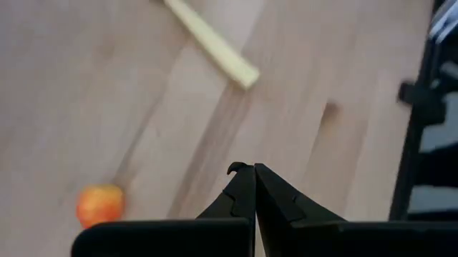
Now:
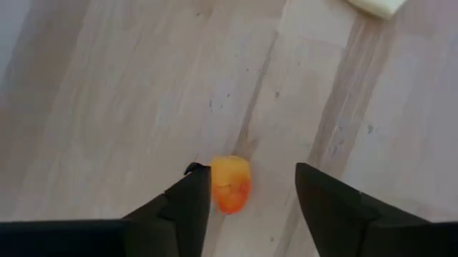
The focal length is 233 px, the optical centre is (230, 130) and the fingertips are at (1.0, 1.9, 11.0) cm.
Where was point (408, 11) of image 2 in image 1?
[261, 87]
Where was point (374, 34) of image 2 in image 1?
[237, 100]
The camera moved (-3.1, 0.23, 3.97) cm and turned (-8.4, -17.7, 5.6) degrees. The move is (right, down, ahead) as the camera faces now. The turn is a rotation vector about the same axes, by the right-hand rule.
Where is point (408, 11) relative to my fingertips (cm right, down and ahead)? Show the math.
In image 1: (261, 87)
Lens distortion: small
Corrected for the turn = (261, 87) rotated by (8.4, 17.7, -5.6) degrees = (336, 37)
Parallax in x = 336 − 408 = -72 px
Pixels from centre = 336 − 230 = 106 px
Depth = (focal length × move right − pixels from centre × move ahead) / parallax = (233 × (-3.1) − 106 × 3.97) / (-72) = (-722.3 − 420.82) / (-72) = -1143.12 / (-72) = 15.9 cm
Right of the camera ≈ 12.3 cm
Down from the camera ≈ -8.4 cm
From the fingertips = (right, down, depth) − fingertips = (12.3, -8.4, 15.9) − (1.0, 1.9, 11.0) = (11.3, -10.3, 4.9) cm
Between the fingers? no
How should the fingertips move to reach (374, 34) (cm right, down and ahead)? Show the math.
In image 1: (237, 100)
Lens distortion: small
Corrected for the turn = (237, 100) rotated by (8.4, 17.7, -5.6) degrees = (308, 57)
Parallax in x = 308 − 374 = -66 px
Pixels from centre = 308 − 230 = 78 px
Depth = (focal length × move right − pixels from centre × move ahead) / parallax = (233 × (-3.1) − 78 × 3.97) / (-66) = (-722.3 − 309.66) / (-66) = -1031.96 / (-66) = 15.6 cm
Right of the camera ≈ 9.8 cm
Down from the camera ≈ -6.6 cm
From the fingertips = (right, down, depth) − fingertips = (9.8, -6.6, 15.6) − (1.0, 1.9, 11.0) = (8.8, -8.5, 4.6) cm
Between the fingers? no
